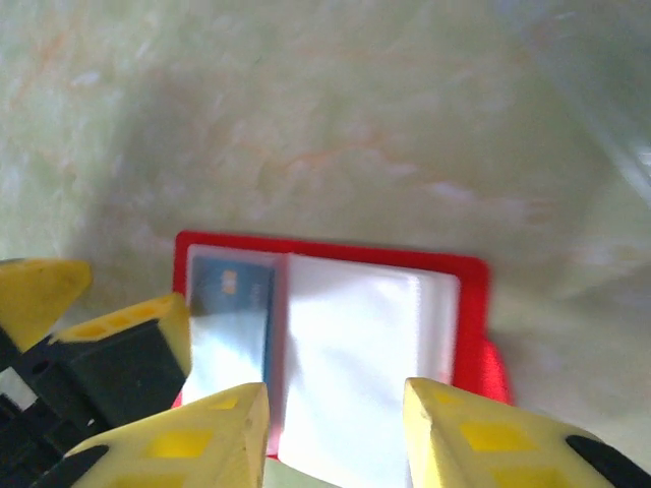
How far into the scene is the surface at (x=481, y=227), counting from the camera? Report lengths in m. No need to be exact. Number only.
0.15
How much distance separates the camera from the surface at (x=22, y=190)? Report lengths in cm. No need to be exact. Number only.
29
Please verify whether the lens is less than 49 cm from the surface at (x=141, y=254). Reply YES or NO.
YES.
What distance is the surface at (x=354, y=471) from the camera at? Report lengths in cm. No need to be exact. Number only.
17
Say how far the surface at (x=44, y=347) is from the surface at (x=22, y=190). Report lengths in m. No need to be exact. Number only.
0.20
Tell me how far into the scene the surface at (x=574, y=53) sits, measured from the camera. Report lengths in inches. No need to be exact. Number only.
5
